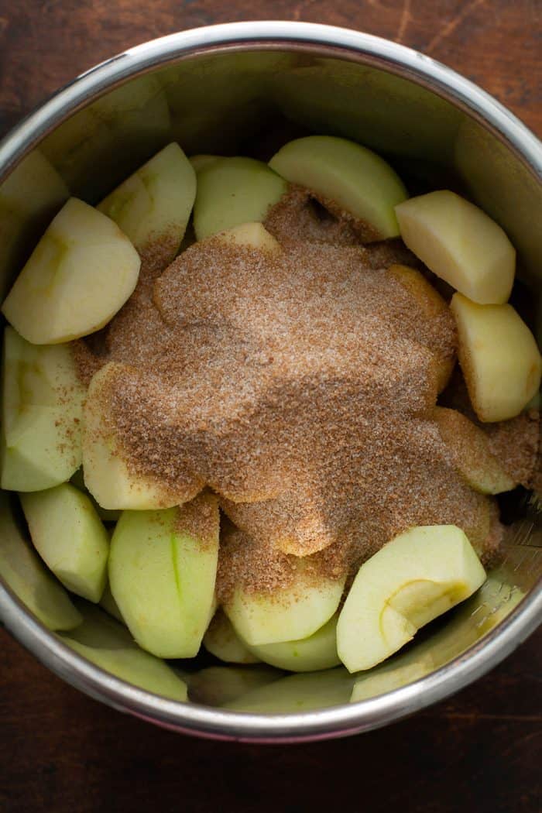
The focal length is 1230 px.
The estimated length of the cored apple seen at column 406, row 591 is 64 mm.
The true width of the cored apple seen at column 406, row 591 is 32 mm.
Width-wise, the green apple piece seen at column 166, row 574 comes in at 40 mm.
